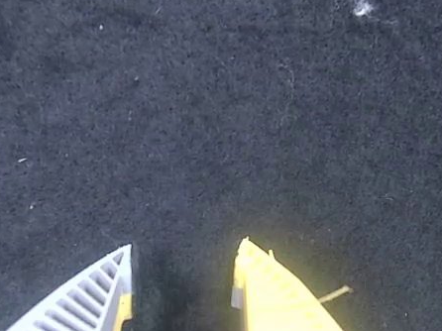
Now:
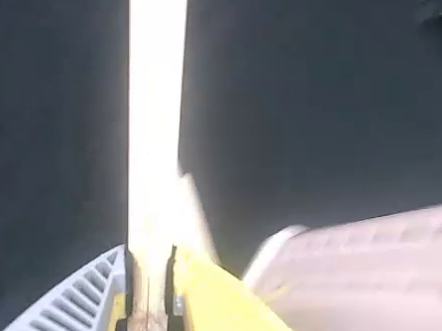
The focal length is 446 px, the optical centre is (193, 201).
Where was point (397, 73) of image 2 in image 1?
out of view
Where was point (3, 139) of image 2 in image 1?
[343, 151]
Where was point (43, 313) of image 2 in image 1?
on the gripper
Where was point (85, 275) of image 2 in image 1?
on the gripper
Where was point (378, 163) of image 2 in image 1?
out of view
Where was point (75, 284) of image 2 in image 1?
on the gripper
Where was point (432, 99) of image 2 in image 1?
out of view
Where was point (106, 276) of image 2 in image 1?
on the gripper
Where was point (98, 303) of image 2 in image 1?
on the gripper
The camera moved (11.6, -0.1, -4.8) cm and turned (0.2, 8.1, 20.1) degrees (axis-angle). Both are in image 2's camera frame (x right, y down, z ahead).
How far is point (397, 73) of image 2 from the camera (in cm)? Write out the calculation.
Match in image 1: out of view, so can't triangulate
Depth ≈ 32.8 cm
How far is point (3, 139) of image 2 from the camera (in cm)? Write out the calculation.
Match in image 1: (343, 151)
Lens distortion: small
Without the rotation = (343, 151) rotated by (-0.2, -8.1, -20.1) degrees = (252, 118)
Disparity in x = 252 - 3 = 249 px
Pixels from centre = 252 - 193 = 59 px
Depth = (focal length * move right - pixels from centre * move ahead) / disparity = (446 * 11.6 - 59 * (-4.8)) / 249 = (5173.6 - (-283.2)) / 249 = 5456.8 / 249 = 21.9 cm
